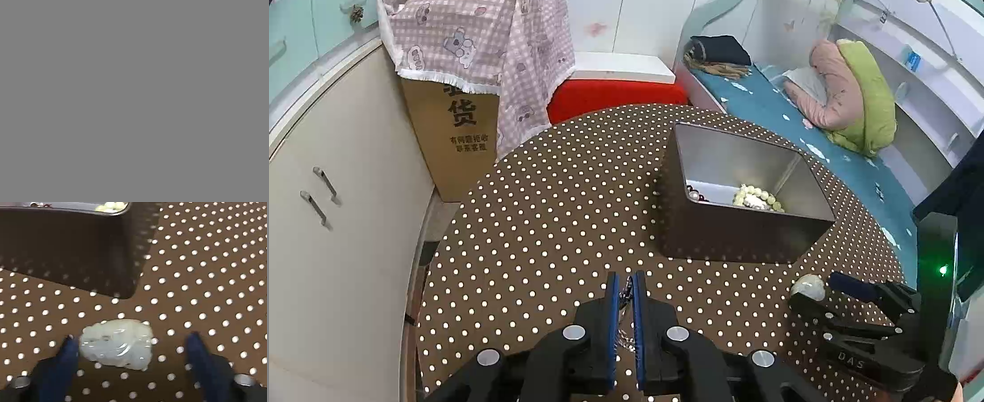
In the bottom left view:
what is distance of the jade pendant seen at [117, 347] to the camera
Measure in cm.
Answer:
about 11.8 cm
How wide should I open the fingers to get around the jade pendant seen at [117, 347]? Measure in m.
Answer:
about 0.028 m
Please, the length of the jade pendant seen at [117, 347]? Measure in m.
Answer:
about 0.043 m
